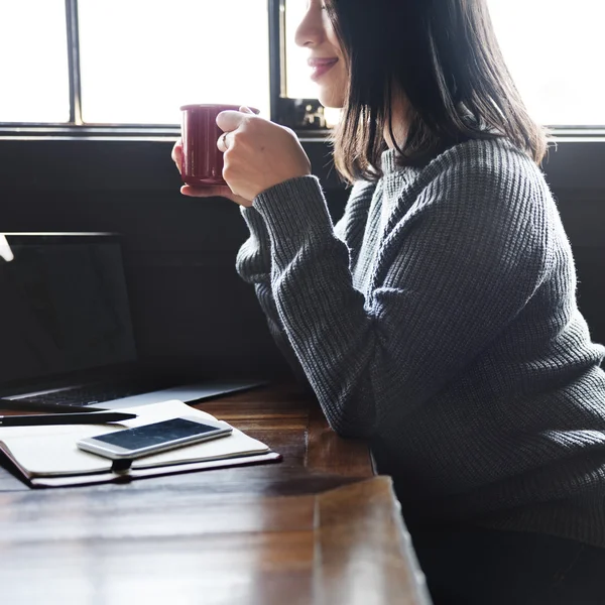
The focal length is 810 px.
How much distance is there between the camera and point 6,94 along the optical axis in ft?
5.32

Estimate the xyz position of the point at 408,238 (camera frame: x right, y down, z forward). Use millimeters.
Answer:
(132, -79, 1009)

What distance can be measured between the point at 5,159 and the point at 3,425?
0.69 meters

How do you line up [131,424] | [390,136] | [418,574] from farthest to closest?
[390,136], [131,424], [418,574]

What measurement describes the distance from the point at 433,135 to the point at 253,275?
1.35 ft

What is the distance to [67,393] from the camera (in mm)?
1235

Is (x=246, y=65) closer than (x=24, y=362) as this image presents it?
No

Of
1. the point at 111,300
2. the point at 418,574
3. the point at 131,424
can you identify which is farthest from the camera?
the point at 111,300

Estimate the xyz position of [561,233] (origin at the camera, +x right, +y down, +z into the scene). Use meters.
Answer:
(0.35, -0.09, 1.10)

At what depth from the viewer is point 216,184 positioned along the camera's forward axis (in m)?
1.17

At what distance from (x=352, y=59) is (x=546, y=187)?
12.5 inches

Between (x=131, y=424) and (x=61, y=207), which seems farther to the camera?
(x=61, y=207)

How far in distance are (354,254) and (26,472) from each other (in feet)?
2.46

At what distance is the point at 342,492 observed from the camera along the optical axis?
722 mm

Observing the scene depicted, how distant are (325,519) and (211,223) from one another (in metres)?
0.99

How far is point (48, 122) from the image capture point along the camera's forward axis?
1.61 m

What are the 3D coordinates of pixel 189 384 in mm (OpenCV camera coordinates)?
(-186, 135, 1334)

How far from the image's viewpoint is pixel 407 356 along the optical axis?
968 mm

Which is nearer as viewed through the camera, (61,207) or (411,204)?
(411,204)

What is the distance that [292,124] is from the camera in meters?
1.60

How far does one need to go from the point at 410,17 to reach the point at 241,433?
59cm

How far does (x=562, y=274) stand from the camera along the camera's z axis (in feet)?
3.49

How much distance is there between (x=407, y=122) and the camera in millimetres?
1173
